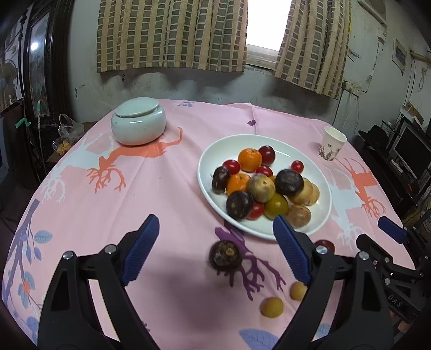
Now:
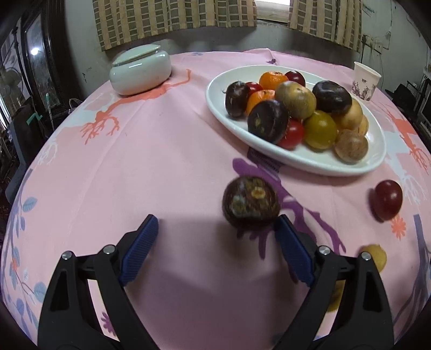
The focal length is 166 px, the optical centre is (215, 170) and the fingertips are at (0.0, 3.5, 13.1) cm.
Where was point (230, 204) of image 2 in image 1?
[214, 258]
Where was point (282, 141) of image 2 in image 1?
[248, 216]
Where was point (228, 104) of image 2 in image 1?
[214, 186]
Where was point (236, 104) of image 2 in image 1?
[219, 185]
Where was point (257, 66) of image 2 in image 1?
[239, 137]
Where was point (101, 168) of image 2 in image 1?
[117, 221]
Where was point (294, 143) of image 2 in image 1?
[256, 216]
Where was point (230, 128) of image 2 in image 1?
[213, 207]
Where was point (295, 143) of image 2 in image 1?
[257, 216]
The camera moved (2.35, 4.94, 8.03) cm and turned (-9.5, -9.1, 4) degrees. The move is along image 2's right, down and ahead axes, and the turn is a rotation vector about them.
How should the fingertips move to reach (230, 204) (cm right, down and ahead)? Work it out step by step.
Same point in image 1: (214, 258)
Lens distortion: too large to triangulate
Depth by eye ≈ 10.6 cm
Right of the camera = (x - centre x) × depth / focal length = (230 - 215) × 10.6 / 166 = 1.0 cm
Down from the camera = (y - centre y) × depth / focal length = (204 - 170) × 10.6 / 166 = 2.2 cm
From the fingertips = (right, down, depth) - fingertips = (1.0, 2.2, 10.6) - (0.0, 3.5, 13.1) = (1.0, -1.3, -2.5) cm
Between the fingers? no
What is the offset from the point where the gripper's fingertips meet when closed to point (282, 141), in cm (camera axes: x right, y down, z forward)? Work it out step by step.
Same point in image 1: (248, 216)
Lens distortion: too large to triangulate
Depth by eye ≈ 14.0 cm
Right of the camera ≈ 6.0 cm
Down from the camera ≈ -2.6 cm
From the fingertips = (right, down, depth) - fingertips = (6.0, -2.6, 14.0) - (0.0, 3.5, 13.1) = (6.0, -6.1, 0.9) cm
Between the fingers? no
